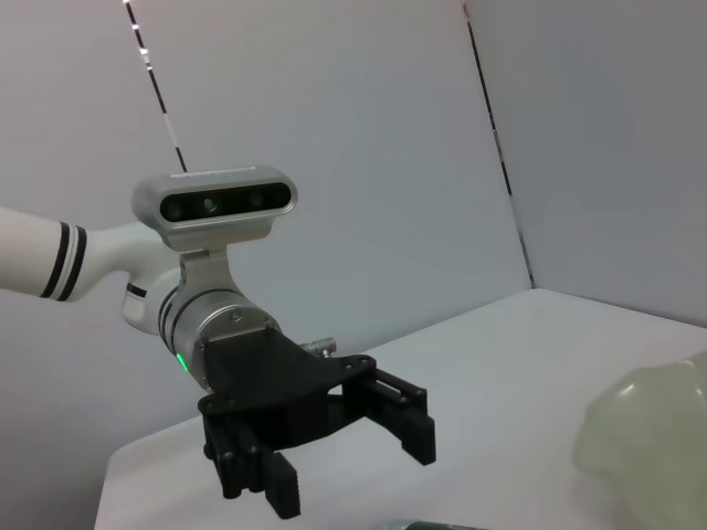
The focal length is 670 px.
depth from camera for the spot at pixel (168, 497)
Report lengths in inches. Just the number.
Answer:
25.6
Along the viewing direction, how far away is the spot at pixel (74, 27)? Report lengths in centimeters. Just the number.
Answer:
78.3
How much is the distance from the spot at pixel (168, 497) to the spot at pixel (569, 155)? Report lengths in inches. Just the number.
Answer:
22.4
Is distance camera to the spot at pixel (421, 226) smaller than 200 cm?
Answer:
yes
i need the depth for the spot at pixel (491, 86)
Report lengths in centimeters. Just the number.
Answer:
88.7
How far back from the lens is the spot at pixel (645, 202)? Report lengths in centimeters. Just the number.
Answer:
68.9
